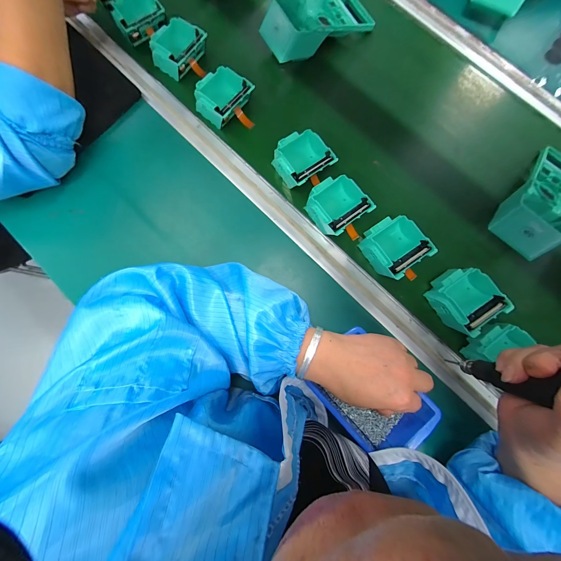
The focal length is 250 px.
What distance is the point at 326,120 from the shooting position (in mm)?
411

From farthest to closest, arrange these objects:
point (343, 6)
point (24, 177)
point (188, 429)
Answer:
point (343, 6) > point (24, 177) > point (188, 429)

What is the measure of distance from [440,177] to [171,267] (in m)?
0.406

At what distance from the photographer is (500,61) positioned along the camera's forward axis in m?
0.430

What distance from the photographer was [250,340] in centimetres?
25.3

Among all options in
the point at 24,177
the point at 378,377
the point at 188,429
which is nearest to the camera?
the point at 188,429

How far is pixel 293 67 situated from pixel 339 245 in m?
0.328

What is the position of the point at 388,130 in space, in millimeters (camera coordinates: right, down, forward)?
(174, -243, 403)

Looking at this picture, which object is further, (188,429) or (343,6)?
(343,6)

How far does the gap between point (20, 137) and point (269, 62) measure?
39.0 cm

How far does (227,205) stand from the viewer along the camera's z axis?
38.7 centimetres

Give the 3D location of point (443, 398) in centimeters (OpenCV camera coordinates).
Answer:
(22.5, 16.3, 34.5)

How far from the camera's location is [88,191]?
0.396 m

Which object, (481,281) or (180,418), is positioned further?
(481,281)

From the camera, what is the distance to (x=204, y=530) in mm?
135

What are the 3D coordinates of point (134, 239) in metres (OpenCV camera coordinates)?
(-0.219, -0.062, 0.376)

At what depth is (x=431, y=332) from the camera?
36.4cm

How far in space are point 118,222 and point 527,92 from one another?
27.42 inches

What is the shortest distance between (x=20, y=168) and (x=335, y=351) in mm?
468

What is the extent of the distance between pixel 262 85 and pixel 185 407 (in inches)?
19.42

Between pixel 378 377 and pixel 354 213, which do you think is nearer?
pixel 378 377

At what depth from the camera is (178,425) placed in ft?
0.508

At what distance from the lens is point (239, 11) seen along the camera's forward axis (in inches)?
17.80
